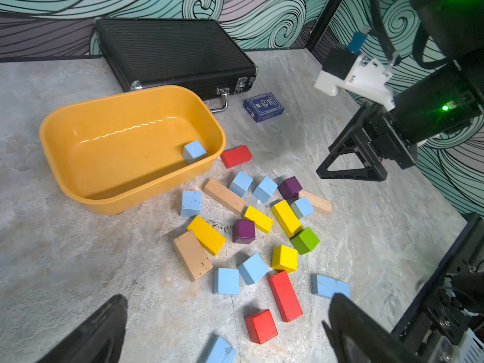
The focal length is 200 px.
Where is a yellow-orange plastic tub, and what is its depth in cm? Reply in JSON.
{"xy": [115, 140], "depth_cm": 35.8}
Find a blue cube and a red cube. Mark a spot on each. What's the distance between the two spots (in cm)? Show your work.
Blue cube: pixel (226, 276), depth ≈ 28.0 cm
Red cube: pixel (260, 325), depth ≈ 26.4 cm
Gap across the image ≈ 6.9 cm
Depth gap = 28.0 − 26.4 = 1.6 cm
Distance = √(gap across the image² + depth gap²) = √(6.9² + 1.6²) = 7.1 cm
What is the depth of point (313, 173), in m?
0.47
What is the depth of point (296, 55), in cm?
71.9
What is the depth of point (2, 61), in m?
0.38
